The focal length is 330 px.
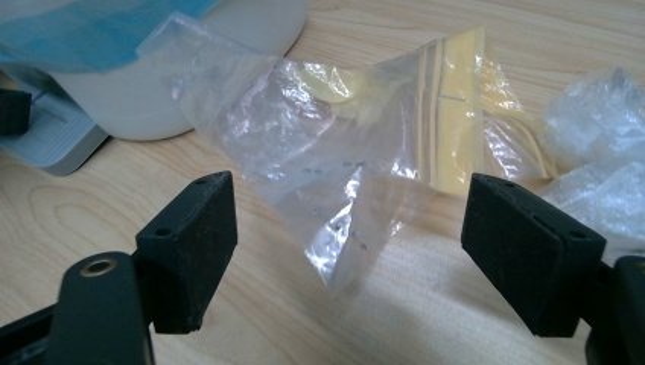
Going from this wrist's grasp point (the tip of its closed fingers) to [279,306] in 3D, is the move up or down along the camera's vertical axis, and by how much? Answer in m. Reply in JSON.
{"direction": "down", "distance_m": 0.044}

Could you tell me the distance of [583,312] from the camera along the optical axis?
0.07 metres

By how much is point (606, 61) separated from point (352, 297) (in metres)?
0.22

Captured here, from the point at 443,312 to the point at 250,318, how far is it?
7.7 cm

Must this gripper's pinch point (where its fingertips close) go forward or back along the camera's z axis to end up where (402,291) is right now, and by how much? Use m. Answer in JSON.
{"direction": "forward", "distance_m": 0.023}

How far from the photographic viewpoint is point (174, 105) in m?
0.17

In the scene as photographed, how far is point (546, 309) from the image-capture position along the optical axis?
0.227 ft

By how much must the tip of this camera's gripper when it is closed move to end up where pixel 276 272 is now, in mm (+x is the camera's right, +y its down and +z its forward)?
(-28, 32, 29)

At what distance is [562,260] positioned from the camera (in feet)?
0.21

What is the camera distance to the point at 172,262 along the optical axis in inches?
2.57

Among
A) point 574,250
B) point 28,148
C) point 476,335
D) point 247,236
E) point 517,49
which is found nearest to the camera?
point 574,250

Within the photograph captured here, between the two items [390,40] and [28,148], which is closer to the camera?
[28,148]

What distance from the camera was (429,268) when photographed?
0.14 meters

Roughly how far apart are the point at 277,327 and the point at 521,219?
0.10m

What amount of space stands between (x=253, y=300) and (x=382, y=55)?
17.3cm

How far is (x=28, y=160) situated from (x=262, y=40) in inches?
5.45

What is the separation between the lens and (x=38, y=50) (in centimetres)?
12.6

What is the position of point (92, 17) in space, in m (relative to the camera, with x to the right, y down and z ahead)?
(-0.085, -0.061, 0.121)

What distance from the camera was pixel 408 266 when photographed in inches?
5.55

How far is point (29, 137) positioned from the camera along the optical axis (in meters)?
0.18

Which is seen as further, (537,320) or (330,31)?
(330,31)

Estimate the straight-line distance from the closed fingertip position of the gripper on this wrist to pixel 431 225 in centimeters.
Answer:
5.8

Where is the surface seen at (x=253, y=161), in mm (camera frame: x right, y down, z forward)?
(-31, -9, 149)

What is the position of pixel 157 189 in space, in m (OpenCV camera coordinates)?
(-0.084, 0.004, 0.168)

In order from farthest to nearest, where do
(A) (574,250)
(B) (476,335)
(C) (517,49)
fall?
(C) (517,49) → (B) (476,335) → (A) (574,250)

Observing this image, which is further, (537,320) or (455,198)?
(455,198)

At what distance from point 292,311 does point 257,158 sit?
67 millimetres
